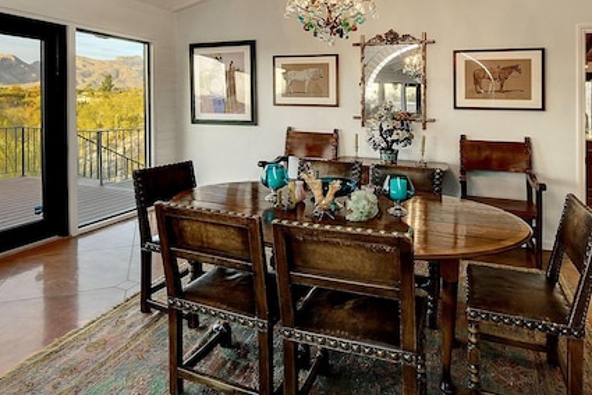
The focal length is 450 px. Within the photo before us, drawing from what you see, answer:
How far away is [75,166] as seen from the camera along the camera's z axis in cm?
449

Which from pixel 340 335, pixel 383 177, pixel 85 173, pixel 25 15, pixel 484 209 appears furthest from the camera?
pixel 85 173

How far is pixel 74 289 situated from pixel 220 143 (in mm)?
2701

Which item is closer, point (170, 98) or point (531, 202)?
point (531, 202)

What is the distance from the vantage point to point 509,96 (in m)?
4.18

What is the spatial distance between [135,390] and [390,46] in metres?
3.80

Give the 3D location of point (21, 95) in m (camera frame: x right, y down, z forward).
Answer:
(-2.45, -0.92, 4.05)

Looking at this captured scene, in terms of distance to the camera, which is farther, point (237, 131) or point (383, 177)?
point (237, 131)

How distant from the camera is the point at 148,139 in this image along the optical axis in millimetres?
5501

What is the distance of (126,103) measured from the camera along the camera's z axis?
5222 millimetres

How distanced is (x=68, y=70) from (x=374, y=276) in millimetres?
4013

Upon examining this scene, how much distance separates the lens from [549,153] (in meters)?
4.14

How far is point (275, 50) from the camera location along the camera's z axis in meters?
5.07

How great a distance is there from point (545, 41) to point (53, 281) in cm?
461

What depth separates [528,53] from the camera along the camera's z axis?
4047mm

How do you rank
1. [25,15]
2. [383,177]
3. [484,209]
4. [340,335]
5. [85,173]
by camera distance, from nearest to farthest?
1. [340,335]
2. [484,209]
3. [383,177]
4. [25,15]
5. [85,173]

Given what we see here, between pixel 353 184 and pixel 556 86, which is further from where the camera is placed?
pixel 556 86

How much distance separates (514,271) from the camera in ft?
7.36

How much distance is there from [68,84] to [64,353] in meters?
2.90

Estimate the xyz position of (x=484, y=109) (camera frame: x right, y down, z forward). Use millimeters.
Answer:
(1824, -861, 4292)

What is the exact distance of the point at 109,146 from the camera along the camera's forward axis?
17.7 ft

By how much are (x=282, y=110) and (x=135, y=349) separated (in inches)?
130

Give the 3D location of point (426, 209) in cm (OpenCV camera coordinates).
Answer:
(71, 6, 244)
